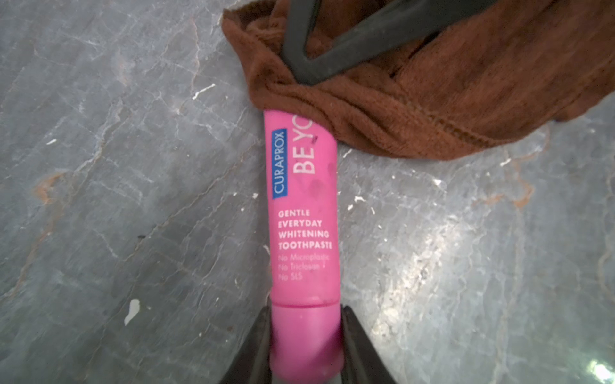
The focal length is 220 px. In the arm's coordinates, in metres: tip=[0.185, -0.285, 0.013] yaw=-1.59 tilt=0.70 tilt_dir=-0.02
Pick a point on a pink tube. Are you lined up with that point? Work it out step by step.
Pink tube: pixel (306, 357)
Where the gripper would land, going straight down: (305, 315)
Error right in the image ≈ 0.000 m
Error up in the image ≈ -0.007 m
Image right, in the arm's axes = (cos(yaw), sin(yaw)) = (cos(-1.59), sin(-1.59)) = (-0.019, -1.000)
Image up, in the arm's axes = (-sin(yaw), cos(yaw)) = (1.000, -0.019)
Move = error right * image right + error up * image up = 0.000 * (-0.019, -1.000) + (-0.007) * (1.000, -0.019) = (-0.007, 0.000) m
Target = tip + move = (0.185, -0.285) + (-0.007, 0.000) = (0.178, -0.285) m
Distance to move = sqrt((-0.007)^2 + 0.000^2) = 0.007 m
Lined up (within 0.02 m)? 0.007 < 0.02, so yes
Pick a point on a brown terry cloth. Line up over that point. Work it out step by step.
Brown terry cloth: pixel (451, 96)
Where the gripper would land, going straight down: (305, 315)
Error right in the image ≈ 0.077 m
Error up in the image ≈ 0.098 m
Image right, in the arm's axes = (cos(yaw), sin(yaw)) = (cos(-1.59), sin(-1.59)) = (-0.019, -1.000)
Image up, in the arm's axes = (-sin(yaw), cos(yaw)) = (1.000, -0.019)
Move = error right * image right + error up * image up = 0.077 * (-0.019, -1.000) + 0.098 * (1.000, -0.019) = (0.097, -0.079) m
Target = tip + move = (0.185, -0.285) + (0.097, -0.079) = (0.282, -0.364) m
Distance to move = sqrt(0.097^2 + (-0.079)^2) = 0.125 m
Lined up to begin with (within 0.02 m)? 0.125 >= 0.02, so no
